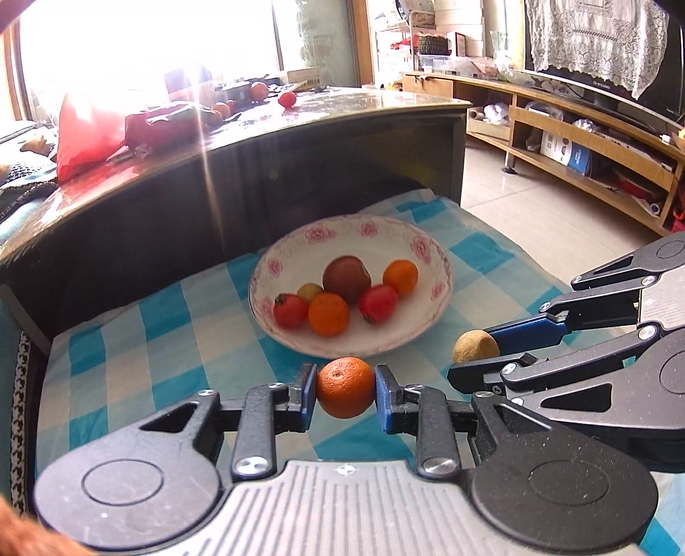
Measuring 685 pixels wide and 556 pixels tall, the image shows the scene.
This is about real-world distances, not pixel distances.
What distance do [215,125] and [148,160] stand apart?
12.0 cm

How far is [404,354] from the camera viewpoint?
0.814ft

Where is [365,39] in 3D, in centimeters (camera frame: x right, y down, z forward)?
(17.4, -210.0, 197.5)

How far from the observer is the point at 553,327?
13.6 cm

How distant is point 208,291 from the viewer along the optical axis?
0.310 m

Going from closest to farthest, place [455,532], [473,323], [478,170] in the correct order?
[455,532], [473,323], [478,170]

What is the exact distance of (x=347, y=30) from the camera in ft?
6.667

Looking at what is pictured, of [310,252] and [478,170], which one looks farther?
[478,170]

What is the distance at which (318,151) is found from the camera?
30.9 cm

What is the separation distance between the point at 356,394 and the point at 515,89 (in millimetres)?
1321

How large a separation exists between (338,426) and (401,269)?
0.456 ft

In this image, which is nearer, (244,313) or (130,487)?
(130,487)

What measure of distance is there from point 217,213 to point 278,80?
669 millimetres

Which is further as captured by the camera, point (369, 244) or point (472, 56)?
point (472, 56)

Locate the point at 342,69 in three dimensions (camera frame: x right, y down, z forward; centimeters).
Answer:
(-1.6, -196.2, 224.3)

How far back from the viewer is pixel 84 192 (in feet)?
0.837

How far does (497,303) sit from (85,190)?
17.90 inches

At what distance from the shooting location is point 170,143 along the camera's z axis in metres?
0.290

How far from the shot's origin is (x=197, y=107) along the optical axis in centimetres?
29.1

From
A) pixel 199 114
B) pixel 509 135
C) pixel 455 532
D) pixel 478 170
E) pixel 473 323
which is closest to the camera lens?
pixel 455 532

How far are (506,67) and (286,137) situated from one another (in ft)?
4.582

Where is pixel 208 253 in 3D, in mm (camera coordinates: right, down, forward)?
(-148, -47, 321)

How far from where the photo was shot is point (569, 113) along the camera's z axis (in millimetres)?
788
